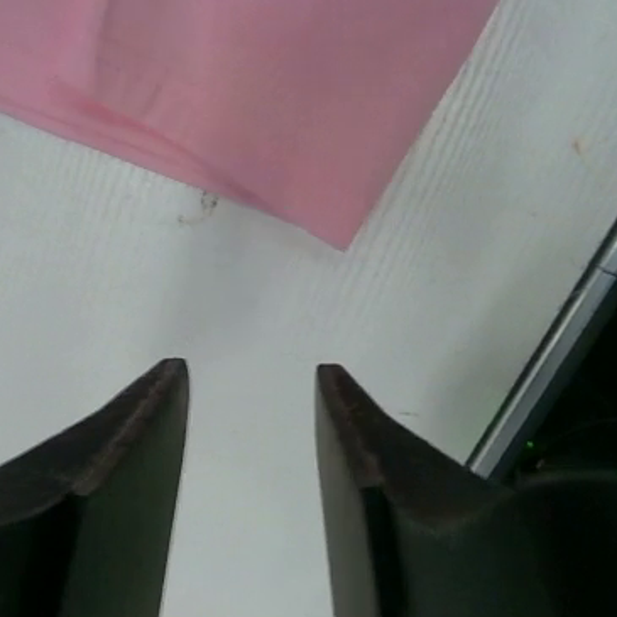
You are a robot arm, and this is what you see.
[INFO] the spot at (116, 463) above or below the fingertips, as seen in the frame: below
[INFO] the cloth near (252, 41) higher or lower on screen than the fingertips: higher
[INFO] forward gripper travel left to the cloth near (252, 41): 11.3cm
